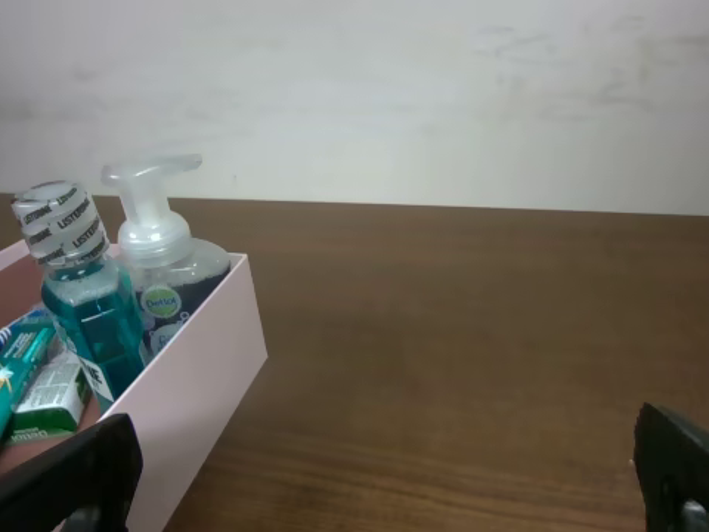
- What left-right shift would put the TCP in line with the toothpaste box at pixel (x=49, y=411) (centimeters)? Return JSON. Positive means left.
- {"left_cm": 20.3}
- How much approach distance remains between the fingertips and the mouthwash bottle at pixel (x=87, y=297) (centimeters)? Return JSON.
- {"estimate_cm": 11.8}
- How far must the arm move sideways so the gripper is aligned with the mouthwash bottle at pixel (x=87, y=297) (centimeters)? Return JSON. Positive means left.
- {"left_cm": 12.8}
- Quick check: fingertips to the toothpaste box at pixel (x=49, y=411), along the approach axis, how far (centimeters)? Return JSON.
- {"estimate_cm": 16.1}
